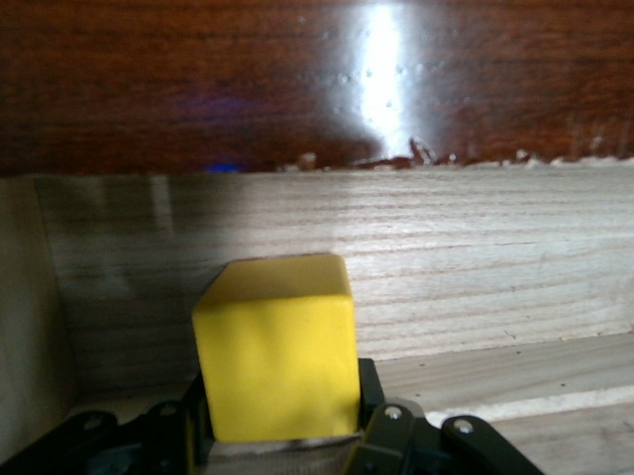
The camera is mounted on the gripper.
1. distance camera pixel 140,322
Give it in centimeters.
I'd estimate 16.2 centimeters.
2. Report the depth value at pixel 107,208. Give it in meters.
Depth: 0.149 meters.
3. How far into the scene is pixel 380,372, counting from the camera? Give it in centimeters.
I'd say 17.7 centimeters.
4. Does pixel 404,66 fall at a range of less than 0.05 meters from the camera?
nope
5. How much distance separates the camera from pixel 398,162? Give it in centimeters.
That's 7.7 centimeters.
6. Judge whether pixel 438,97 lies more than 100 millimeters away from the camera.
nope
